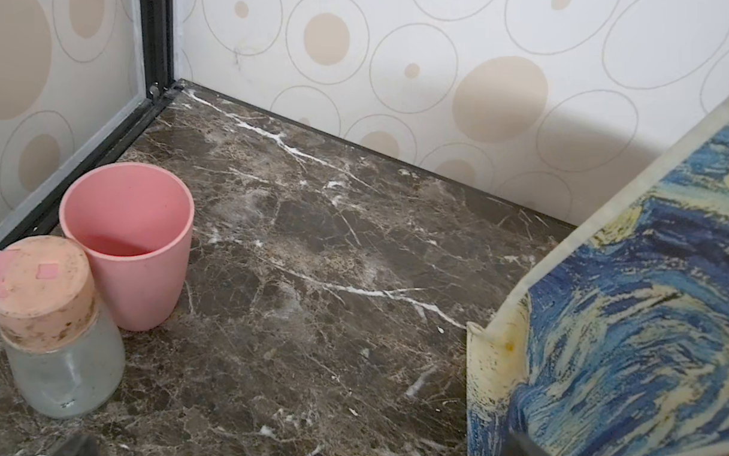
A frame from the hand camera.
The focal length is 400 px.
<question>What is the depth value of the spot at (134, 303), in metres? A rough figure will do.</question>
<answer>0.25</answer>
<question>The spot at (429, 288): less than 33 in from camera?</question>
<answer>Yes</answer>
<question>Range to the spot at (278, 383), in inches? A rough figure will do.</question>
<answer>12</answer>
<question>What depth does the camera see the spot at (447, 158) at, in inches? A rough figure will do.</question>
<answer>23</answer>
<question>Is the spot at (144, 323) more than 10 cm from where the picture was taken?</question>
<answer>Yes</answer>
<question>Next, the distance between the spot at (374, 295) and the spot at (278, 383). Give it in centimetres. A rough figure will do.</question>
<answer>13</answer>
